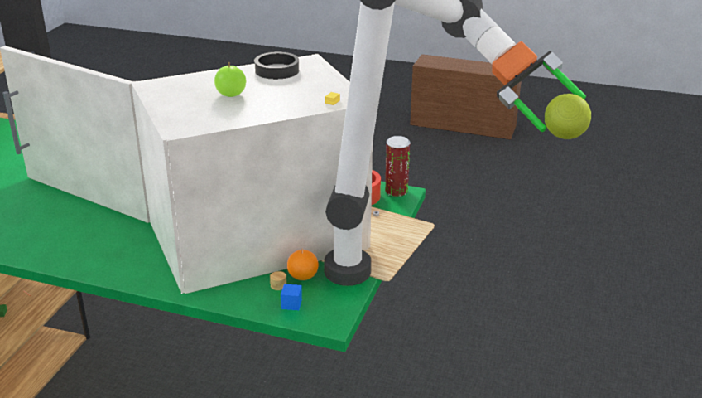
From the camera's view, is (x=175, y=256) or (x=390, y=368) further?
(x=390, y=368)

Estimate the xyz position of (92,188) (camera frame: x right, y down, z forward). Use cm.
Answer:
(-58.0, -2.3, 186.9)

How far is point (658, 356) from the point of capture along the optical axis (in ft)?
9.368

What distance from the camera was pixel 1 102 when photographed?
15.297ft

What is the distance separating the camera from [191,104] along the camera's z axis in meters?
1.569

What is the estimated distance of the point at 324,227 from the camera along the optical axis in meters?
1.663

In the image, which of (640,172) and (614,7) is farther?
(614,7)

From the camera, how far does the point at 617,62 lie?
4849 millimetres

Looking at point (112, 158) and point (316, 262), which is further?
point (112, 158)

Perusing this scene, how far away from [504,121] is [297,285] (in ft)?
9.420

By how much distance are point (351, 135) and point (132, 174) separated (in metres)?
0.553

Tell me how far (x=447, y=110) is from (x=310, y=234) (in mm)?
2778

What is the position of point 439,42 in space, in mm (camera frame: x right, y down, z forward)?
(540, -956, 5109)

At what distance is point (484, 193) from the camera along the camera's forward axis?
3.812m

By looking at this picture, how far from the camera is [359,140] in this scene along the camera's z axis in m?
1.479

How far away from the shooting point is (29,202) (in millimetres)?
1896

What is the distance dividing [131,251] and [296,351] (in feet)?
4.088
